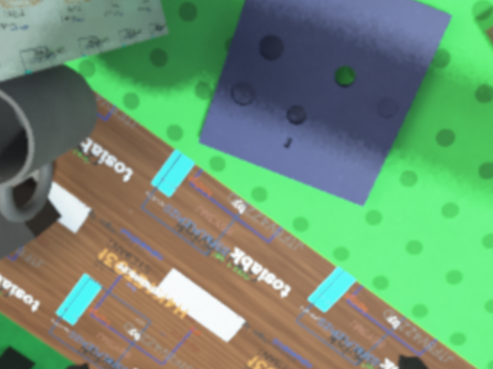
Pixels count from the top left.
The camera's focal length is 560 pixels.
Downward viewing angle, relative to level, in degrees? 68
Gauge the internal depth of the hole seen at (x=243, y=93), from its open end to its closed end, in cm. 0.5
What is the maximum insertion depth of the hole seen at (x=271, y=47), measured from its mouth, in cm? 0.8
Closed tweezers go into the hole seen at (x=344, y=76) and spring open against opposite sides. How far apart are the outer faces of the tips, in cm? 1.5
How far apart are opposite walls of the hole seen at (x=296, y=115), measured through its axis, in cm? 1.4
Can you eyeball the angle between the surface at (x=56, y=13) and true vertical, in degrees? 0
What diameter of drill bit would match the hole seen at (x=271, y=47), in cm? 1.7
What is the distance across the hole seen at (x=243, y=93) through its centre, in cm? 1.7
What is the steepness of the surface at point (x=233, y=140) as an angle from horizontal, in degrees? 0
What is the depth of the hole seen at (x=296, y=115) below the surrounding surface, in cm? 0.9
